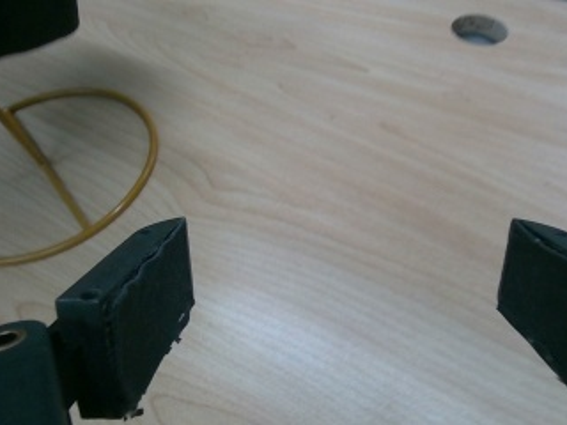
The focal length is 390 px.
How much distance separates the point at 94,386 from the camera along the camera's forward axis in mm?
65

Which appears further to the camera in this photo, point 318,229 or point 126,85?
point 126,85

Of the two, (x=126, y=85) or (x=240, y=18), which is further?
(x=240, y=18)

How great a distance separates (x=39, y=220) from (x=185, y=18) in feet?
0.784

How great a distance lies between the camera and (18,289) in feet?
0.763

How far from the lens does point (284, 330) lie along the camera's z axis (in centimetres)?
20.3

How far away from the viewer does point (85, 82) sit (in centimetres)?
33.7

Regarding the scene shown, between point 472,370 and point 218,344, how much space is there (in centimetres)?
12.8

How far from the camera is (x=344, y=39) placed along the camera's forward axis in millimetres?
342

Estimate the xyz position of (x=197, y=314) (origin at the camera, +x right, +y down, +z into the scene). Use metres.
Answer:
(-0.046, 0.055, 0.213)

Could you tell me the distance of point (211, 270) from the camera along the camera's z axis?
0.226m

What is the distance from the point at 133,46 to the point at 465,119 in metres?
0.296

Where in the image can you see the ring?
(43,177)

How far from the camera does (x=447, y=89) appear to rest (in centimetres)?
29.5

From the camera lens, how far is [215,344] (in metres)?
0.203

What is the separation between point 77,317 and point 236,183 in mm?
202

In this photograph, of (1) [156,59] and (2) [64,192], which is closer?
(2) [64,192]

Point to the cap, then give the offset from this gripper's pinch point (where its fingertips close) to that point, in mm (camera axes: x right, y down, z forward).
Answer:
(4, 22), offset (-134, -86, 58)

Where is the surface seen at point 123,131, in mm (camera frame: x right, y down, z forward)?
(-120, -61, 298)
